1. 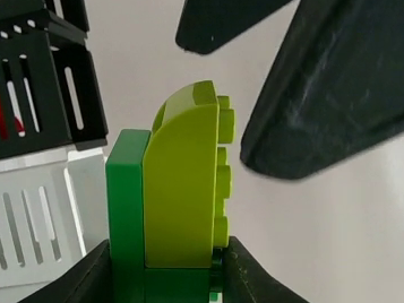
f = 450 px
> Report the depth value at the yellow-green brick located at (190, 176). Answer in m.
roughly 0.118 m
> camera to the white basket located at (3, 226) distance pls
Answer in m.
roughly 0.285 m
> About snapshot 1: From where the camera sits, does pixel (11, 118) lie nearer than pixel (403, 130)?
nope
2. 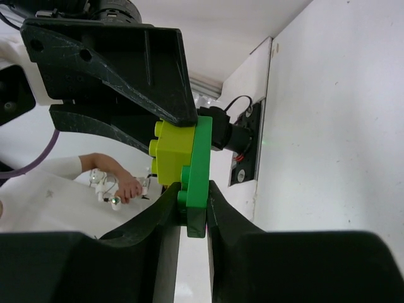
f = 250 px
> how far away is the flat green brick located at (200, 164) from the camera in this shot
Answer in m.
roughly 0.128 m
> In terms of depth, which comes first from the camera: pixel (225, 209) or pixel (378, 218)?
pixel (225, 209)
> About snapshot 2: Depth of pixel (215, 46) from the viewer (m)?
roughly 0.732 m
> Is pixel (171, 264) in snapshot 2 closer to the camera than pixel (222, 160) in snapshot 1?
yep
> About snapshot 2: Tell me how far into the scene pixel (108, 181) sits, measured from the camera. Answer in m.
roughly 1.063 m
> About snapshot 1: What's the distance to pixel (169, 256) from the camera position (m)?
roughly 0.126 m
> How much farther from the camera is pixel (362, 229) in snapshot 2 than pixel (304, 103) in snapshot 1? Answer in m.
0.222 m
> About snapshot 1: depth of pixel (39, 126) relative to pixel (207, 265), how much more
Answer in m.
roughly 0.167 m
